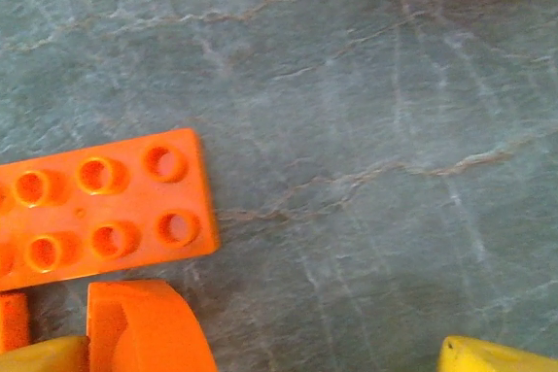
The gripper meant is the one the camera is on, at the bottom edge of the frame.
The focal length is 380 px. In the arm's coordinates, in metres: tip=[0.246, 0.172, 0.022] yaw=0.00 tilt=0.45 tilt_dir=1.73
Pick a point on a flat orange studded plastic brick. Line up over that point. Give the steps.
Flat orange studded plastic brick: at (82, 211)
Going straight down, the gripper lands at: (269, 342)
Offset right in the picture ≈ -0.045 m
Offset up in the picture ≈ 0.036 m
Picture right, in the arm's axes = (cos(yaw), sin(yaw)) = (cos(0.00), sin(0.00)) = (1.000, 0.000)
Picture up, in the arm's axes = (-sin(yaw), cos(yaw)) = (0.000, 1.000)
Move = offset right · picture right + offset up · picture up = -0.045 · (1.000, 0.000) + 0.036 · (0.000, 1.000) = (-0.045, 0.036) m
Goal = tip + move = (0.246, 0.172) + (-0.045, 0.036) = (0.201, 0.208) m
Distance to move = √((-0.045)² + 0.036²) = 0.058 m
Already lined up (within 0.02 m)? 0.058 ≥ 0.02, so no
